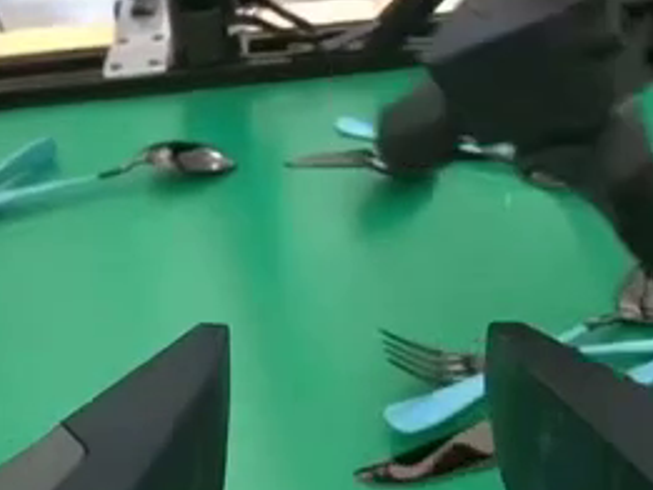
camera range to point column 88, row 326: 42.3 centimetres.
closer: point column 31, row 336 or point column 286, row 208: Point column 31, row 336.
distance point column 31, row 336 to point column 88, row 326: 3.0 centimetres.
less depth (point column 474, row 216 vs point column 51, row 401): Point column 51, row 401.
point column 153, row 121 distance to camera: 60.3 centimetres.
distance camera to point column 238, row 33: 66.5 centimetres.
